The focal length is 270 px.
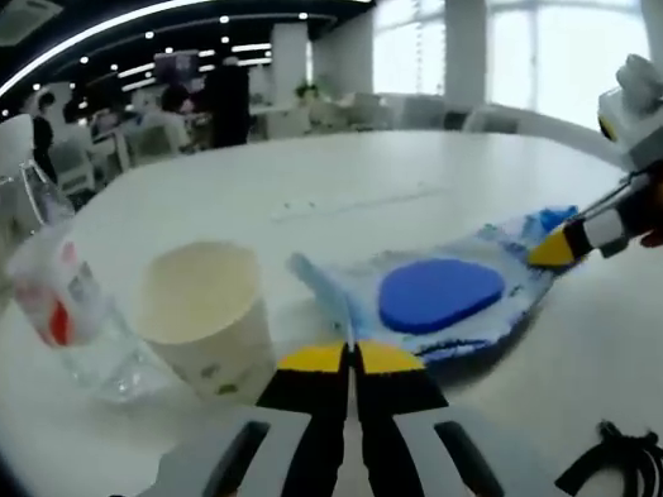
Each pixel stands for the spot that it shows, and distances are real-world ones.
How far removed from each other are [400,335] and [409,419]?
99 mm

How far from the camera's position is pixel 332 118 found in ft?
9.602

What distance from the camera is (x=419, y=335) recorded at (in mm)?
154

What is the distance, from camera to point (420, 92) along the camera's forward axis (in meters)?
2.976

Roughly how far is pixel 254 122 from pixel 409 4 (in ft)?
9.025

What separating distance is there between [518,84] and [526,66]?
0.710ft

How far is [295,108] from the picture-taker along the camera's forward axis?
2677 millimetres

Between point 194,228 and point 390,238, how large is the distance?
0.801 feet

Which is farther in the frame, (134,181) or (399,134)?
(399,134)

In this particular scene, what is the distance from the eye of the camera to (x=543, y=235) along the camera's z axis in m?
0.208

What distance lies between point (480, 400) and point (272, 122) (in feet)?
9.693

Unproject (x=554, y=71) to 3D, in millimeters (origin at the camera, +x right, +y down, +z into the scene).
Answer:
(1869, -1460, 1277)

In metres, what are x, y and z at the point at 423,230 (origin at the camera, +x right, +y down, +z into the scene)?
(0.104, -0.019, 0.293)

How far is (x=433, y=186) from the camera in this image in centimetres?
41.7

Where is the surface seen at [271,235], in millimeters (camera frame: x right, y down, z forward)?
(-67, -14, 294)

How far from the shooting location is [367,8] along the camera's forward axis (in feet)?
10.708

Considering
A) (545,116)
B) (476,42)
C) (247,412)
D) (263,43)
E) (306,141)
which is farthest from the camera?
(263,43)

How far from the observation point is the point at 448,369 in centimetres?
14.4

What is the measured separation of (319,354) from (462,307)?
11.4 cm

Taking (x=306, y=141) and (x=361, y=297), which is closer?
(x=361, y=297)

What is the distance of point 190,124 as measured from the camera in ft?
6.503

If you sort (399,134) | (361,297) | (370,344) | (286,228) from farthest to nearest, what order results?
(399,134) → (286,228) → (361,297) → (370,344)
